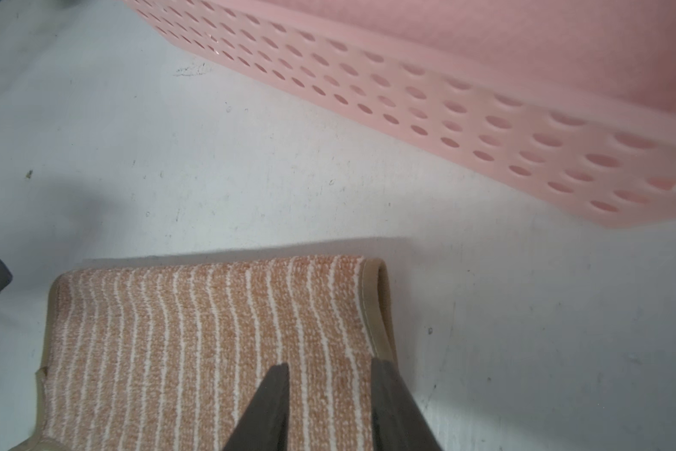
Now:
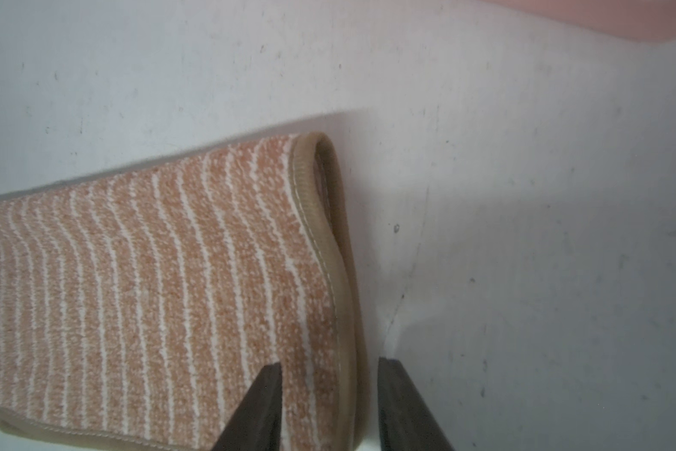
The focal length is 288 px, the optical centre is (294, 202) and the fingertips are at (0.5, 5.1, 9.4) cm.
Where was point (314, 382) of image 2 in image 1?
out of view
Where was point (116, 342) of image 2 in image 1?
[192, 401]
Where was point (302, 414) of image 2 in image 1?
out of view
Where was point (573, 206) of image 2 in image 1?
[562, 331]
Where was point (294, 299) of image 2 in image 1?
[350, 380]
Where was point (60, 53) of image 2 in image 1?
[166, 157]
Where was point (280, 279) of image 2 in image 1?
[339, 363]
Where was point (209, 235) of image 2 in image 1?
[284, 320]
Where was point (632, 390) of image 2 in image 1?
out of view
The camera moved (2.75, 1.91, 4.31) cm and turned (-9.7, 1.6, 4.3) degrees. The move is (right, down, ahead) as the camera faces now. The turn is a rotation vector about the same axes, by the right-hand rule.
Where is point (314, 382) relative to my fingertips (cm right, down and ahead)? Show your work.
In image 1: out of view, so can't triangulate
Estimated depth ≈ 10.0 cm
Right of the camera ≈ 0.7 cm
Down from the camera ≈ 5.8 cm
From the fingertips = (right, down, depth) - fingertips = (0.7, 5.8, 10.0) - (0.5, 5.1, 9.4) = (0.2, 0.7, 0.6) cm
Between the fingers? yes
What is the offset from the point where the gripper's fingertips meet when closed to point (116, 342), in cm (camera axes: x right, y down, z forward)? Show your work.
In image 1: (192, 401)
Lens distortion: small
Without the rotation = (192, 401) rotated by (9.7, -1.6, -4.3) degrees = (205, 344)
Parallax in x = 205 - 116 = 89 px
Pixels from centre = 205 - 294 = -89 px
Depth = (focal length × move right - pixels from centre × move ahead) / parallax = (288 × 2.75 - (-89) × 4.31) / 89 = (792 - (-383.59)) / 89 = 1175.59 / 89 = 13.2 cm
Right of the camera ≈ -8.2 cm
Down from the camera ≈ 6.0 cm
From the fingertips = (right, down, depth) - fingertips = (-8.2, 6.0, 13.2) - (0.5, 5.1, 9.4) = (-8.7, 0.9, 3.8) cm
Between the fingers? no
